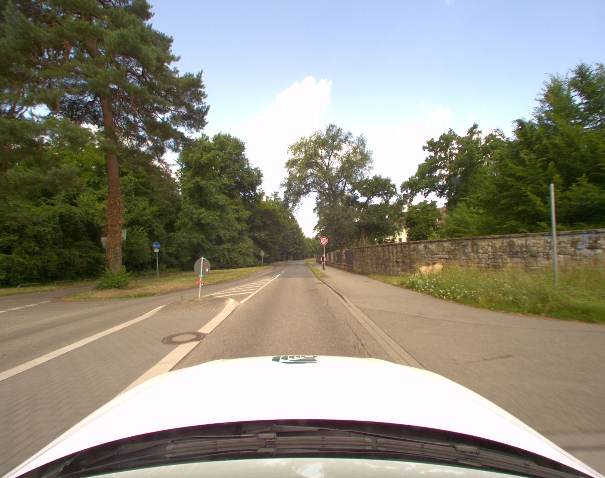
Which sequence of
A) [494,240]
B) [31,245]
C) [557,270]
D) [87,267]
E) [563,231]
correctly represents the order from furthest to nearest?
[87,267] → [31,245] → [494,240] → [563,231] → [557,270]

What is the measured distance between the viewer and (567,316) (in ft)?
18.6

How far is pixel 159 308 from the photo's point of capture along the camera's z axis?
7792 millimetres

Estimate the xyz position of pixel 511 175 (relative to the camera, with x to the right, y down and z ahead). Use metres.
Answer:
(9.72, -2.91, 13.50)

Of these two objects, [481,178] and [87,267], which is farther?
[87,267]

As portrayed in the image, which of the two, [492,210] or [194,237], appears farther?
[194,237]

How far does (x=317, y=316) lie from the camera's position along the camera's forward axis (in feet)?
21.6

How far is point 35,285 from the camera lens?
1643 cm

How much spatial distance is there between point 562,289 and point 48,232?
26505 mm

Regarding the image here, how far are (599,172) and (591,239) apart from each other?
8.71 feet

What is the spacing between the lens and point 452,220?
43582mm

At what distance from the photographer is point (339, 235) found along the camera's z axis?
46535mm

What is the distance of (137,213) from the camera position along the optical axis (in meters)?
28.8

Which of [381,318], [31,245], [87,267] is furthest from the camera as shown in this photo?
[87,267]

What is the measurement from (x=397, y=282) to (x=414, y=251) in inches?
119

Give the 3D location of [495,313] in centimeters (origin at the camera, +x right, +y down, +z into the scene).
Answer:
(422, 162, 622)

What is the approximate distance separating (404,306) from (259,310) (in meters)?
3.84

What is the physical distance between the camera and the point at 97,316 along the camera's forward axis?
7.87m

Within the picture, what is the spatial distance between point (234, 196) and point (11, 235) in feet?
87.6

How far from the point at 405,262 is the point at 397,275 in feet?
2.72

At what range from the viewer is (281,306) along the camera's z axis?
7.87 m

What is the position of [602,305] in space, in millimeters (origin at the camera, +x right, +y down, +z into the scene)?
(5779, 1270, 5559)

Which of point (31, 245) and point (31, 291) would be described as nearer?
point (31, 291)
